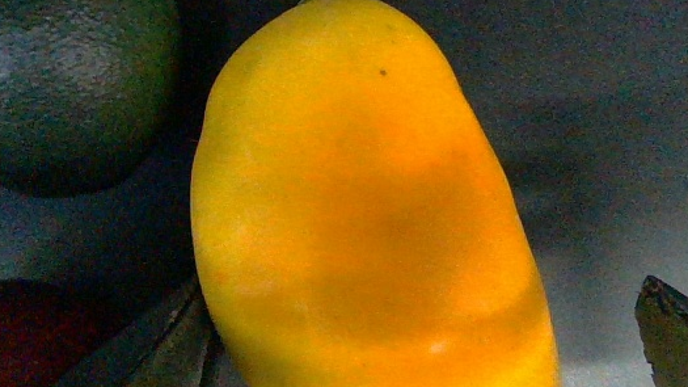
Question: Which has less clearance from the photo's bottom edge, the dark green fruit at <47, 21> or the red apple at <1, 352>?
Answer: the red apple

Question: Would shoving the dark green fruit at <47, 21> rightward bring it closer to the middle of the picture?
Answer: yes

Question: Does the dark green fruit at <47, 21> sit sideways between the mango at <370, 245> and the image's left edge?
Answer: yes

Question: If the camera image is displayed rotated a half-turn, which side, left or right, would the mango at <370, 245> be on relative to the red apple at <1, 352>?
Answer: left

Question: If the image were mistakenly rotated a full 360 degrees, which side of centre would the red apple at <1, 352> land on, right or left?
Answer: left

